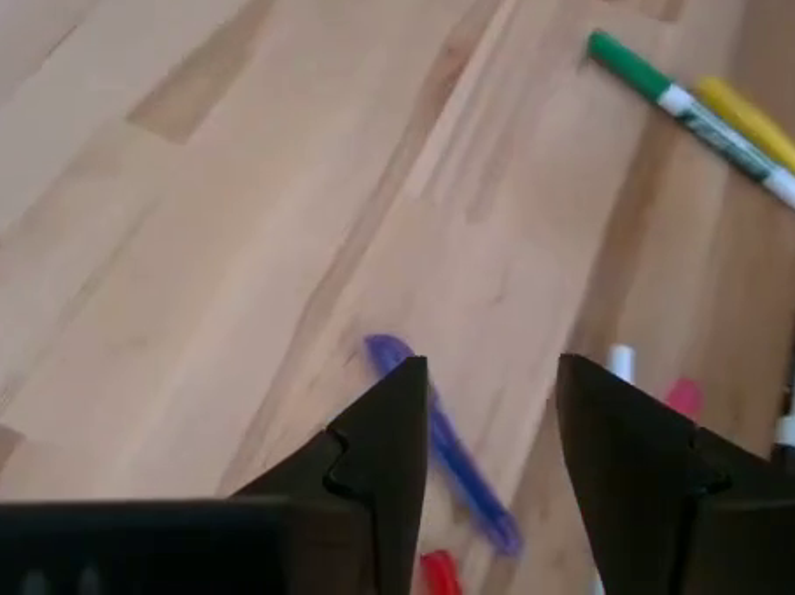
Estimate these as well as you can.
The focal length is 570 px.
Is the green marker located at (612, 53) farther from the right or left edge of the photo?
Left.
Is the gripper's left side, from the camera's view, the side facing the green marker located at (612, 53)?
No.
